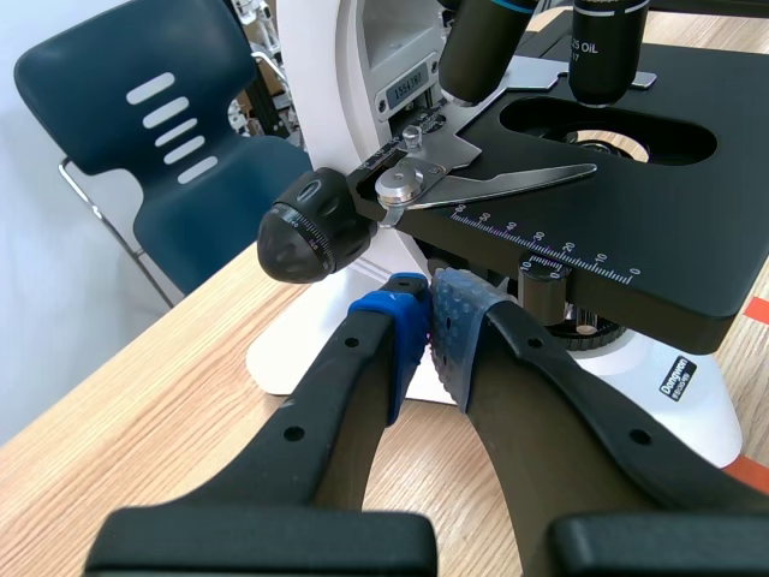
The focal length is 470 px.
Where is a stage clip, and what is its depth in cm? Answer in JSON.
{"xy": [505, 182], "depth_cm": 16.5}
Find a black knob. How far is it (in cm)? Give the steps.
Pixel: (314, 235)
Opposite edges: (284, 192), (336, 271)
Size in pixels = √((336 - 284)² + (271 - 192)²) = 95 px
Physical size ≈ 4.9 cm
Distance from the camera = focal length · physical size / size in pixels = 470 · 4.9 / 95 = 24.2 cm
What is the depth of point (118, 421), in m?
0.360
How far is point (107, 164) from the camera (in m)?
0.998
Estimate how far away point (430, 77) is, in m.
0.236
